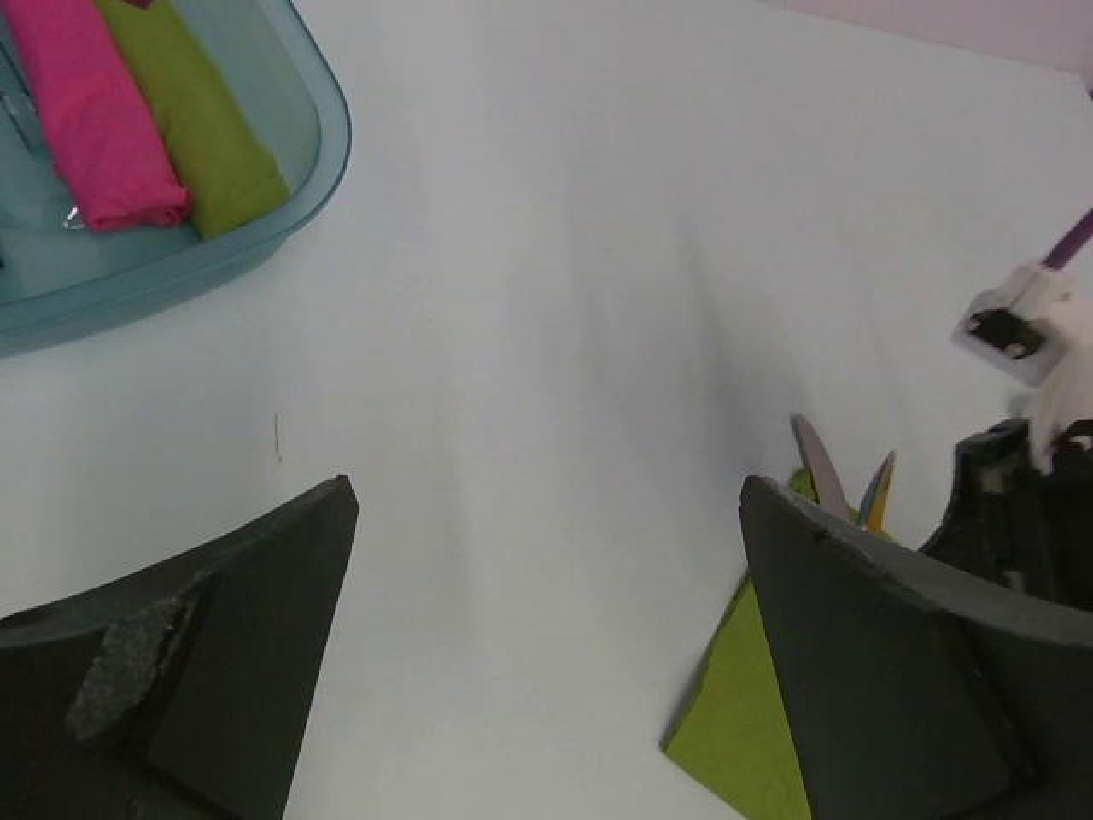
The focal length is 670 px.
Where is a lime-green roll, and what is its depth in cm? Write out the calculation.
Pixel: (229, 171)
Edges: (155, 119), (226, 86)
Size in the image = sqrt((226 - 155)^2 + (119 - 86)^2) = 78 px
True size: about 4.0 cm
Distance from the camera = focal length * true size / size in the image = 670 * 4.0 / 78 = 34.4 cm
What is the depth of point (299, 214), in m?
0.297
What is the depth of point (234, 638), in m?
0.094
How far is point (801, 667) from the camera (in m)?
0.114
